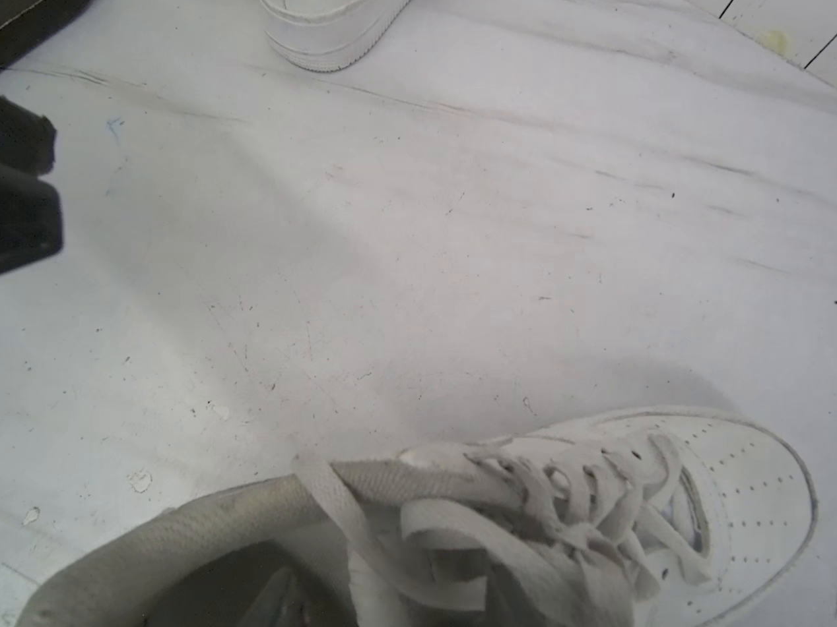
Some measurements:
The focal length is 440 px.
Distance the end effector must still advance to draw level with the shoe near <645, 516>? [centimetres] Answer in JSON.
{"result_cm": 5.0}

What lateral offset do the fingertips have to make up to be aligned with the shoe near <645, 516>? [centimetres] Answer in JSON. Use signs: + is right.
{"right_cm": 8.7}

